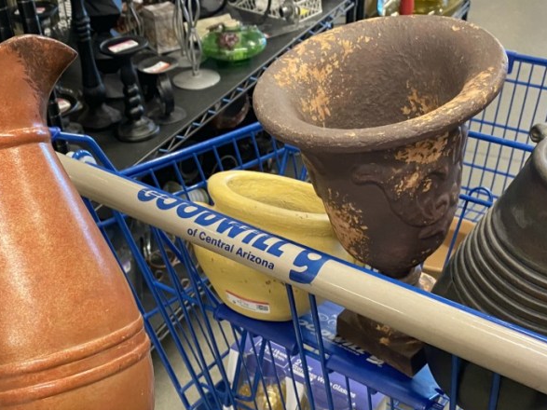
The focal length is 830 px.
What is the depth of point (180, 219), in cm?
72.7
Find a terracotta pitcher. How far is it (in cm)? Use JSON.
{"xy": [32, 280], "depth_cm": 64.4}
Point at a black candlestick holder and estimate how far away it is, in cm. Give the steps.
Location: (131, 88)
Edges: (122, 36), (139, 141)
Span in pixels = √((139 − 122)² + (141 − 36)²) = 106 px
True span ≈ 17.6 cm
Depth = focal length × true span / span in pixels = 830 × 17.6 / 106 = 137.8 cm
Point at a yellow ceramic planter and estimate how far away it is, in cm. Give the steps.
Location: (270, 217)
Edges: (253, 316), (276, 175)
Span in pixels = √((276 − 253)² + (316 − 175)²) = 143 px
True span ≈ 14.8 cm
Depth = focal length × true span / span in pixels = 830 × 14.8 / 143 = 85.9 cm
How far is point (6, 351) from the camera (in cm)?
64.6
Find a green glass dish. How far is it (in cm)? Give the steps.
Location: (233, 43)
Edges: (200, 45), (266, 41)
Span in pixels = √((266 − 200)² + (45 − 41)²) = 66 px
True span ≈ 12.9 cm
Depth = focal length × true span / span in pixels = 830 × 12.9 / 66 = 162.2 cm
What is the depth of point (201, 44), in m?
1.63
